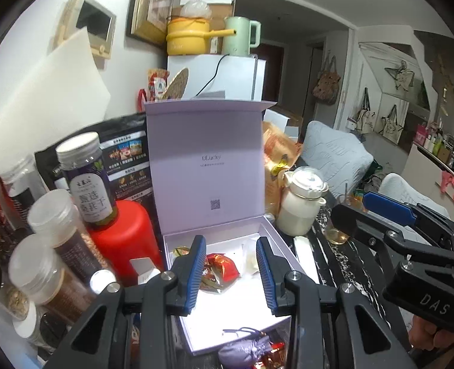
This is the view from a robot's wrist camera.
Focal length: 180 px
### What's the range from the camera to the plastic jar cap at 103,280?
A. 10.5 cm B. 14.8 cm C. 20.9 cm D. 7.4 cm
B

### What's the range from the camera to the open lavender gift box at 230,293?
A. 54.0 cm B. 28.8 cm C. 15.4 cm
B

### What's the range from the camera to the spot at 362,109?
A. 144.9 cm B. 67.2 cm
A

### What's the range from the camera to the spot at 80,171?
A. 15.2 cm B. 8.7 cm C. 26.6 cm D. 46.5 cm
A

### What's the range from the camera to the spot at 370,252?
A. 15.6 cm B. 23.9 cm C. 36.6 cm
C

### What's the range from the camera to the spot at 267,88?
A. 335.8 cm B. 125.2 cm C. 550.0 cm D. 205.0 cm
A

